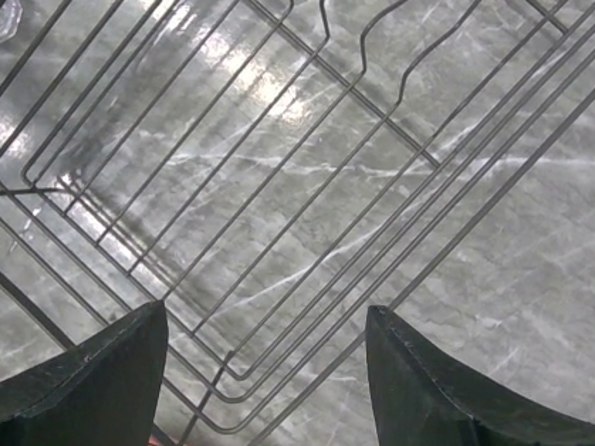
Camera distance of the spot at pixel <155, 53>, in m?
It's roughly 0.393 metres from the lens.
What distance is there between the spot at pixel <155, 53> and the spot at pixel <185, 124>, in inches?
I get 2.1 inches.
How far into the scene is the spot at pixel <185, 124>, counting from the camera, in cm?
It's about 39.4 centimetres away.
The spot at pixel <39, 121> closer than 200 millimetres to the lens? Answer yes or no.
no
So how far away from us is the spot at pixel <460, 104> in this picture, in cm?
Roughly 37.1 centimetres from the viewpoint.
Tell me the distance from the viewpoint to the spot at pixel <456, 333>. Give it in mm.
It's roughly 381 millimetres from the lens.
